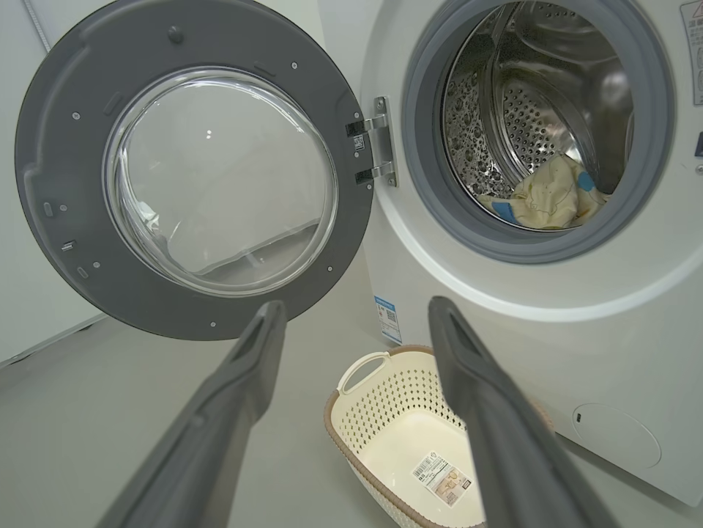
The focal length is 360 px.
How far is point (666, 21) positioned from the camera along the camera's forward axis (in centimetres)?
26.9

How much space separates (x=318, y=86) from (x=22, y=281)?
45.54 inches

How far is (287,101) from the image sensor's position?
1.492ft

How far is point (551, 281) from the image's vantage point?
0.46 m

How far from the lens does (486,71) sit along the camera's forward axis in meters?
0.66

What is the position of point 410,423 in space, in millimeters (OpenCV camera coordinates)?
(106, 286, 646)

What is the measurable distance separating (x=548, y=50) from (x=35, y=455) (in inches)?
52.06

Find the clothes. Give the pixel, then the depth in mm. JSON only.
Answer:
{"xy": [550, 198], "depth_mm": 569}

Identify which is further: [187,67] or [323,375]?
[323,375]

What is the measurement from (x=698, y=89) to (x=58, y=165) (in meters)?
0.61

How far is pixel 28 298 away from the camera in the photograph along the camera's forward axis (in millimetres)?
1099

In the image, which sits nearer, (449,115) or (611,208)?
(611,208)

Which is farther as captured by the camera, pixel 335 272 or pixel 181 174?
pixel 335 272

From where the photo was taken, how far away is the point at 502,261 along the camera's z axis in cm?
50.9

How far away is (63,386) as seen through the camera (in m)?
0.97

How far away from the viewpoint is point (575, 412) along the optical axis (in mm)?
502

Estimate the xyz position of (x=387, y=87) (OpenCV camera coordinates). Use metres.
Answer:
(0.053, -0.256, 0.522)

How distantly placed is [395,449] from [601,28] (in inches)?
24.37
